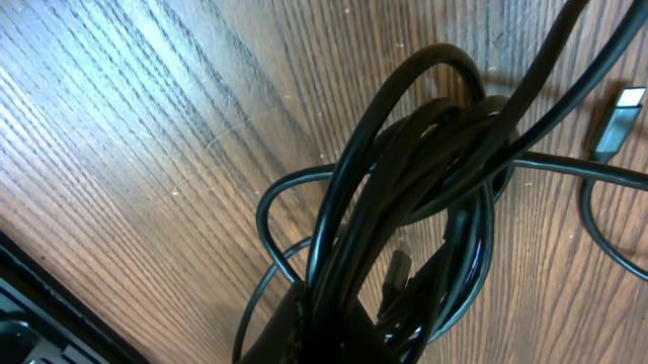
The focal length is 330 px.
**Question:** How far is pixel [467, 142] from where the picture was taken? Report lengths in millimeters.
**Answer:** 98 mm

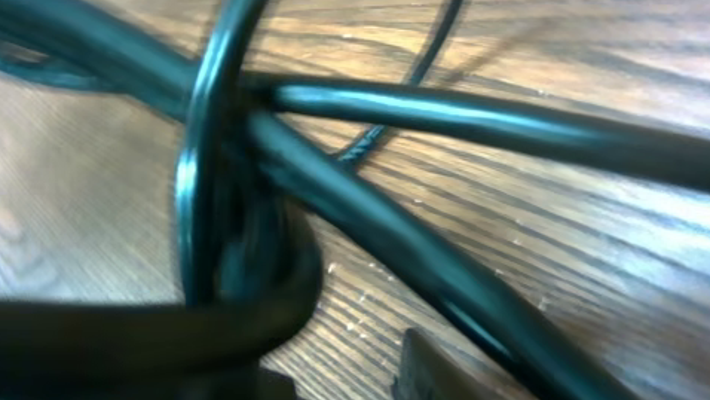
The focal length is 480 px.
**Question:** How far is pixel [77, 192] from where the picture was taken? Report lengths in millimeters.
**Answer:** 276 mm

